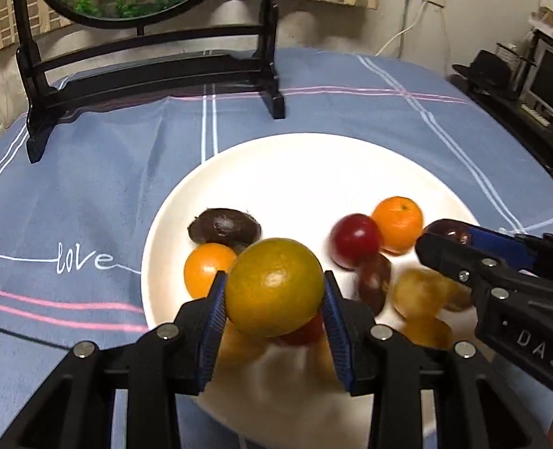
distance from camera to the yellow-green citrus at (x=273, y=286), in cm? 9.6 cm
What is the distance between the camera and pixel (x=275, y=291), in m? 0.096 m
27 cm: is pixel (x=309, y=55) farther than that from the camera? yes
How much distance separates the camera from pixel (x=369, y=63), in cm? 47.8 cm
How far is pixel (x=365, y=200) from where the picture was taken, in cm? 24.5 cm
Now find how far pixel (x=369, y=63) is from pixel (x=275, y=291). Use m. 0.539 m
